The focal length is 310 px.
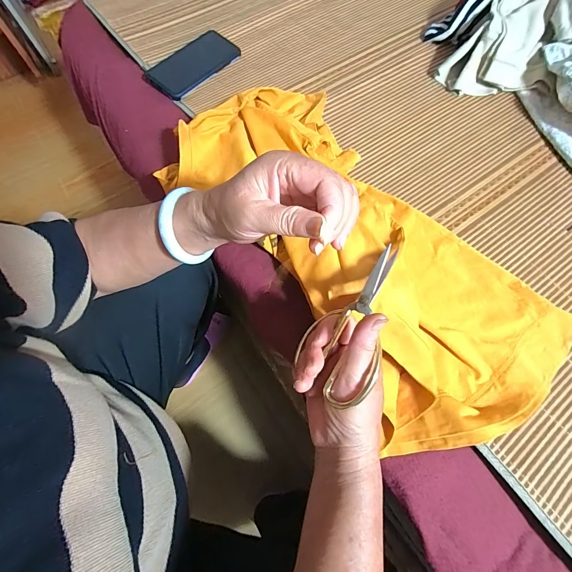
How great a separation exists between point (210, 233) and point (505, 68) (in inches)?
21.87

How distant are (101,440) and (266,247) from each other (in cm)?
25.3

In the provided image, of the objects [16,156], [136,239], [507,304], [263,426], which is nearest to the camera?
[136,239]

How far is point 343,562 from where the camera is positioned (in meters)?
0.228

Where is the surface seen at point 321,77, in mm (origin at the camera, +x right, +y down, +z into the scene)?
(61, -361, 523)

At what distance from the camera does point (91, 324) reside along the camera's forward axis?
392 mm

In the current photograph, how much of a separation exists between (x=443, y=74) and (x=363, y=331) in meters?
0.513

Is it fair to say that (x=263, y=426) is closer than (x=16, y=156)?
Yes

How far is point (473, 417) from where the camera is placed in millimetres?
307

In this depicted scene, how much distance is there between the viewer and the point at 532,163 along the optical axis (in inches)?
17.85

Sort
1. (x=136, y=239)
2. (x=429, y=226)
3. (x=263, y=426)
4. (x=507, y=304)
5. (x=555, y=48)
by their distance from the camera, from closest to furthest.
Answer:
(x=136, y=239) → (x=507, y=304) → (x=429, y=226) → (x=555, y=48) → (x=263, y=426)

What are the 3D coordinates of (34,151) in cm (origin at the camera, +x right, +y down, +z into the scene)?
(-84.8, -45.5, 105.0)

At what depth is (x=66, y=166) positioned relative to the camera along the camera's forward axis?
1039 millimetres

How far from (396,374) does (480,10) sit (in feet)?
2.070

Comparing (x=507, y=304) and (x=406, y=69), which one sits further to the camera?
(x=406, y=69)

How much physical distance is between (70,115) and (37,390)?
1244mm

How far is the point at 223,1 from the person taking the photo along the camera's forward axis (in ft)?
1.978

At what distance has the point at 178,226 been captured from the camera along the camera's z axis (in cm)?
28.6

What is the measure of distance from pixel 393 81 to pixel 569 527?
24.66 inches

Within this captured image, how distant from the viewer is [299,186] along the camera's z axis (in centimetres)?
22.1

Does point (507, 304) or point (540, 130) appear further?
point (540, 130)

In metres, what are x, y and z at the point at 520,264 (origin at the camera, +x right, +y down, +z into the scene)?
(0.302, -0.029, 0.399)

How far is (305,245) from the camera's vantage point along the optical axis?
37.3cm
